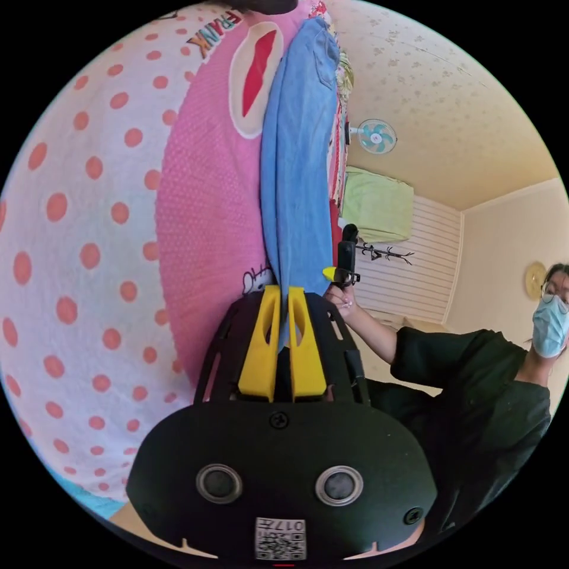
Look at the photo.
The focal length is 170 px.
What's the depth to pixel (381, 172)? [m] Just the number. 1.56
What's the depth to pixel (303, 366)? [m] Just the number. 0.07
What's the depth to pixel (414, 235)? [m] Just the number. 1.89
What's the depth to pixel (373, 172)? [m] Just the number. 1.63
